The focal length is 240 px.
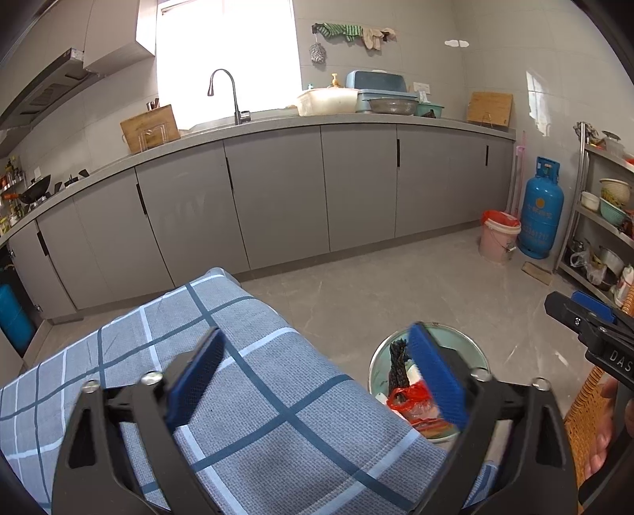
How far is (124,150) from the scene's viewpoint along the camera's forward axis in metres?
1.11

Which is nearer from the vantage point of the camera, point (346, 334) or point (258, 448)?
point (258, 448)

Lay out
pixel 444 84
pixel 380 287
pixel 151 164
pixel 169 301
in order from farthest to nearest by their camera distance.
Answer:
pixel 444 84
pixel 380 287
pixel 151 164
pixel 169 301

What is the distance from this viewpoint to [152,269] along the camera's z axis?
1.04 meters

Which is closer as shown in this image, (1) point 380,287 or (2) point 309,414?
(2) point 309,414

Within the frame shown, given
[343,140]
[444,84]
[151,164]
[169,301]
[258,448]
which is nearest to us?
[258,448]

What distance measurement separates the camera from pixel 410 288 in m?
1.10

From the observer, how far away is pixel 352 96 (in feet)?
3.12

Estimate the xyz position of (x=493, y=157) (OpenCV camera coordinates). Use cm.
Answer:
(128.7, -74.0, 129.0)

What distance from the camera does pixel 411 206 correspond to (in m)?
1.30

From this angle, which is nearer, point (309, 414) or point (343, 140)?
point (309, 414)

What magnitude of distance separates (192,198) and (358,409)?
1.03 meters

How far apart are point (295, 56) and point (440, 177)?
120.7 cm

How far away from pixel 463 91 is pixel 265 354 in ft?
8.31

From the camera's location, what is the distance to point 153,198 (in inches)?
35.20

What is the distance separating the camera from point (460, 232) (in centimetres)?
152.4

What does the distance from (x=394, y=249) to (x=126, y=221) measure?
4.780ft

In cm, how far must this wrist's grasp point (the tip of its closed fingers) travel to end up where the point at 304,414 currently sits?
14.4

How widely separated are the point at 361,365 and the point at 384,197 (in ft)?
2.78

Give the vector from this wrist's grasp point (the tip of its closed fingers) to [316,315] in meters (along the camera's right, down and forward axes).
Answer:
(0.012, 0.200, 0.890)

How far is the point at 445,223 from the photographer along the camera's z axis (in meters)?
1.44

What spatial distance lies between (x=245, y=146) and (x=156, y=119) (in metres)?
0.72

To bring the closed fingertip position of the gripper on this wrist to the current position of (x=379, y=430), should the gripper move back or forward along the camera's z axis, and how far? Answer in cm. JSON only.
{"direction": "forward", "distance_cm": 5.4}

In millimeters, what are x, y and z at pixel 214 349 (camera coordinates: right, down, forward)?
(-45, 40, 99)

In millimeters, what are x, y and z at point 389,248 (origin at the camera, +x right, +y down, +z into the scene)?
(450, -68, 1418)

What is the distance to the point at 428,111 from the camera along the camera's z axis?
120.4cm

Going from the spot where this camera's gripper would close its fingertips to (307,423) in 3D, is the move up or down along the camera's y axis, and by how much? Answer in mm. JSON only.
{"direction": "down", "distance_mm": 125}
